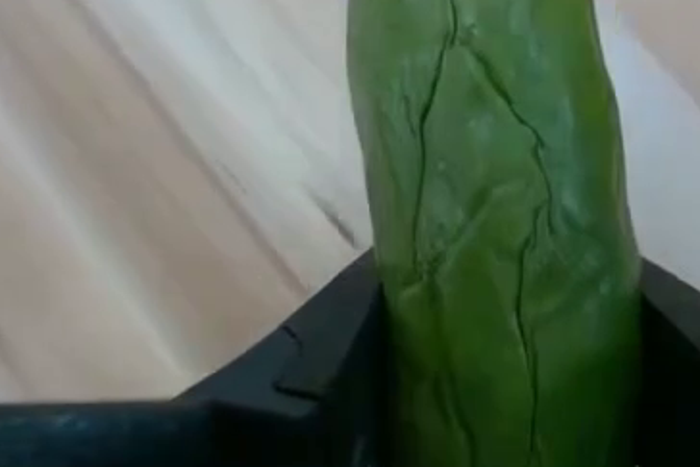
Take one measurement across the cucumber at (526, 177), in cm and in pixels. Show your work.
True size ≈ 3.4 cm
Opposite edges: (367, 193), (622, 168)
Size in the image = √((622 - 367)² + (193 - 168)²) = 256 px
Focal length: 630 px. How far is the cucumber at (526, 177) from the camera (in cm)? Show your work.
Depth = focal length × true size / size in the image = 630 × 3.4 / 256 = 8.4 cm
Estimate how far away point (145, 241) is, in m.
0.151
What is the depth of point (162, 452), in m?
0.036
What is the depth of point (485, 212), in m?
0.078
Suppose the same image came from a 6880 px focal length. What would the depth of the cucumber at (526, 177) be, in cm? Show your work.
Depth = focal length × true size / size in the image = 6880 × 3.4 / 256 = 91.4 cm
